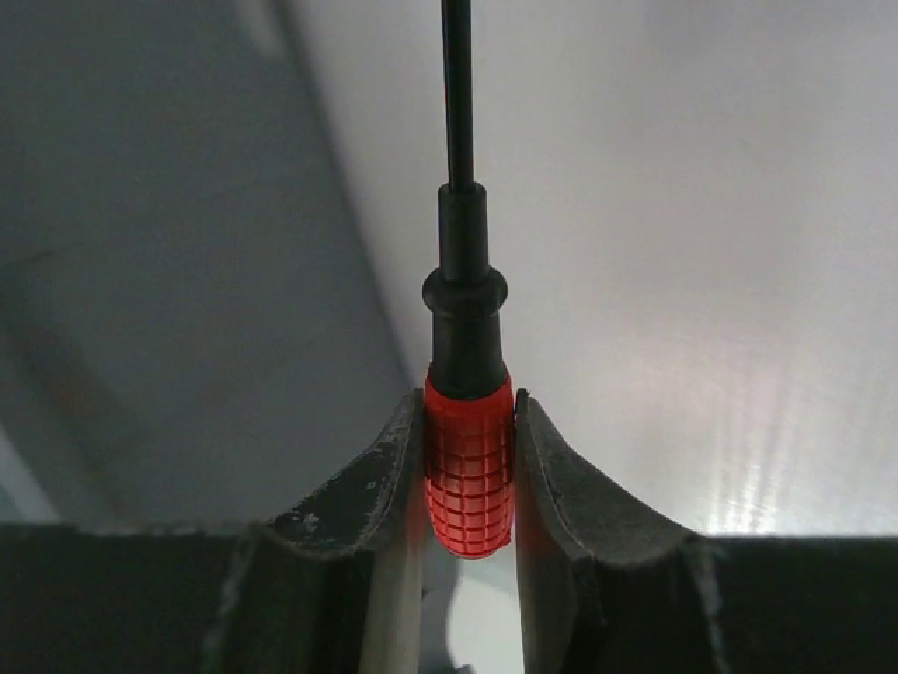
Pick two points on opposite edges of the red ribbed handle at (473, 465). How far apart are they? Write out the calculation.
Physical size ≈ 1.4 cm
Edge pixels: (425, 466), (512, 465)
Size in pixels = √((512 − 425)² + (466 − 465)²) = 87 px
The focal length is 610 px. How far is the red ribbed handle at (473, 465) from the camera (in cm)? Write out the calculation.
Depth = focal length × physical size / size in pixels = 610 × 1.4 / 87 = 9.8 cm
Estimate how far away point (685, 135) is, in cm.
18.4
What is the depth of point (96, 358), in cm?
19.2
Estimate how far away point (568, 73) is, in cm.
19.6
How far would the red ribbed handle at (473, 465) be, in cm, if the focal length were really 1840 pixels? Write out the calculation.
Depth = focal length × physical size / size in pixels = 1840 × 1.4 / 87 = 29.6 cm
